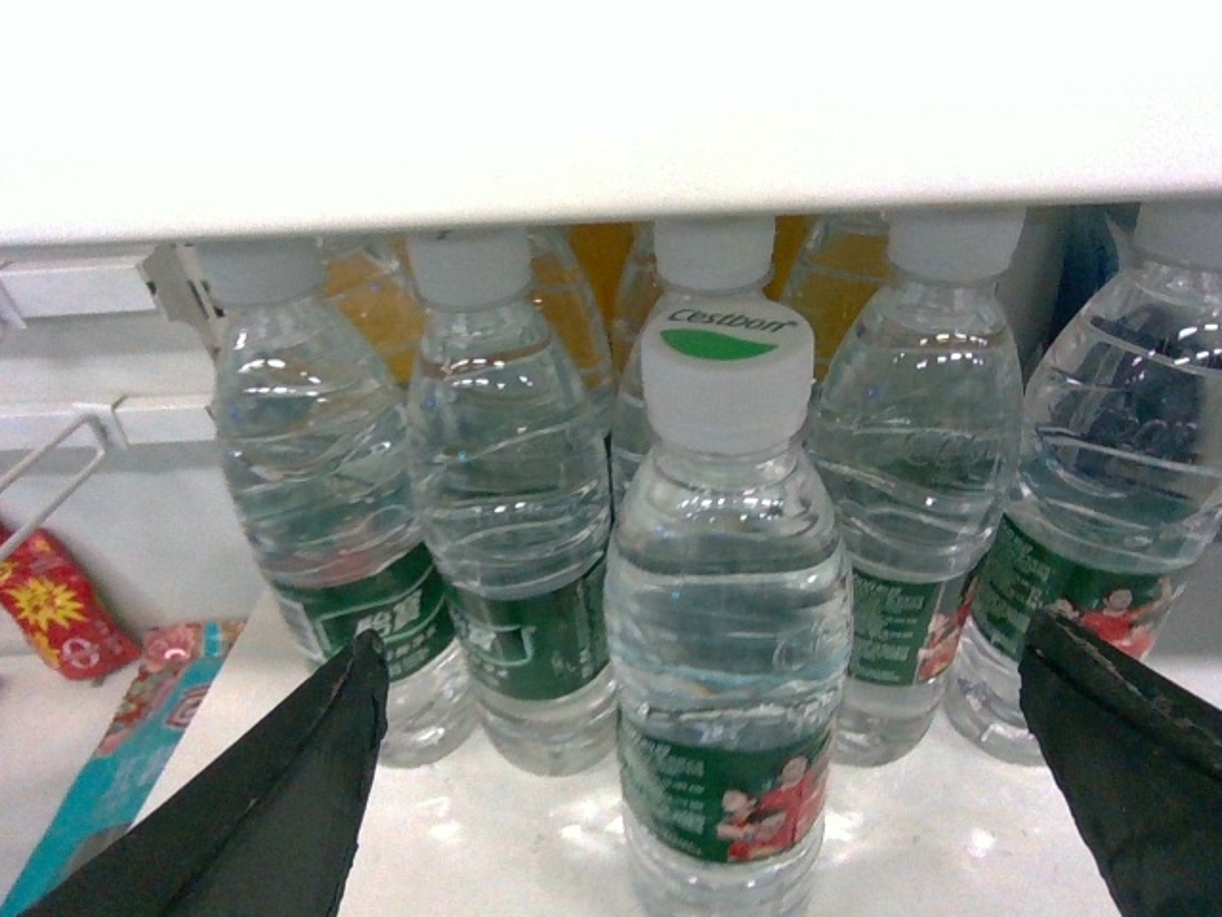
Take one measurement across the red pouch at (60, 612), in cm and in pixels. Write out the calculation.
Real span ≈ 13.1 cm
Endpoints: (13, 550), (105, 672)
Apparent span = sqrt((105 - 13)^2 + (672 - 550)^2) = 153 px
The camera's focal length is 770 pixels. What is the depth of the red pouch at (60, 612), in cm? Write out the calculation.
Depth = focal length * real span / apparent span = 770 * 13.1 / 153 = 65.9 cm
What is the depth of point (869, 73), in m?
0.10
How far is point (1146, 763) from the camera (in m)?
0.08
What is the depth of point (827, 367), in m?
0.24
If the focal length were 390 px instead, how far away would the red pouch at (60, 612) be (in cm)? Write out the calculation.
Depth = focal length * real span / apparent span = 390 * 13.1 / 153 = 33.4 cm
